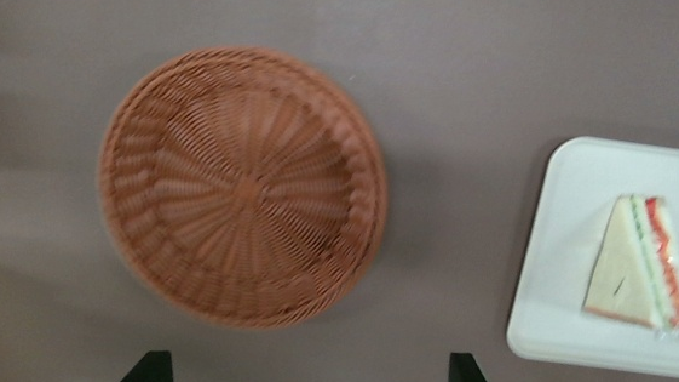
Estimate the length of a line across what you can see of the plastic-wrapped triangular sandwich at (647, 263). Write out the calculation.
Physical size ≈ 13.7 cm
Opposite edges: (633, 322), (663, 202)
Apparent size = sqrt((663 - 633)^2 + (322 - 202)^2) = 124 px
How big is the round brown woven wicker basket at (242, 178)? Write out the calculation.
Physical size ≈ 28.9 cm
Opposite edges: (99, 187), (385, 187)
Apparent size = 385 - 99 = 286 px
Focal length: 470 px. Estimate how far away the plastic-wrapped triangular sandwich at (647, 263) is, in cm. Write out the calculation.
Distance = focal length * physical size / apparent size = 470 * 13.7 / 124 = 51.9 cm
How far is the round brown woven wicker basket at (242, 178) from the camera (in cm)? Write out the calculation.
Distance = focal length * physical size / apparent size = 470 * 28.9 / 286 = 47.5 cm
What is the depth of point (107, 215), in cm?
48.2
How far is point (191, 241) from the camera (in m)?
0.532
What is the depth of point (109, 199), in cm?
47.8
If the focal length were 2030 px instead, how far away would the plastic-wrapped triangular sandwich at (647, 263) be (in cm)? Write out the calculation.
Distance = focal length * physical size / apparent size = 2030 * 13.7 / 124 = 224.3 cm
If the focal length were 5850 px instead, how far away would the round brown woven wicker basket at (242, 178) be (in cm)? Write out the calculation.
Distance = focal length * physical size / apparent size = 5850 * 28.9 / 286 = 591.1 cm
